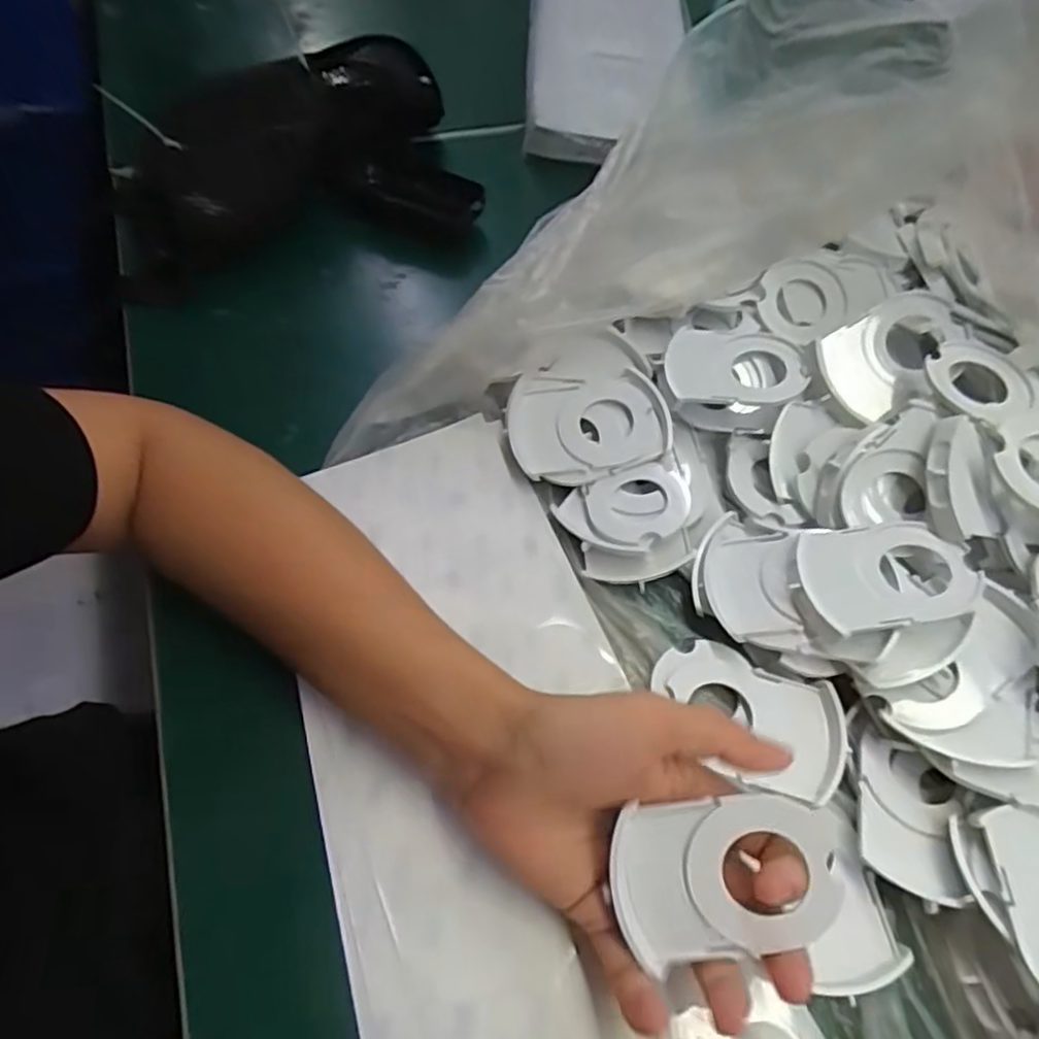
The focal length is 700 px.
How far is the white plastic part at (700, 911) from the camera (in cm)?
25.0
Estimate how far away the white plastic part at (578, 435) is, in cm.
39.0
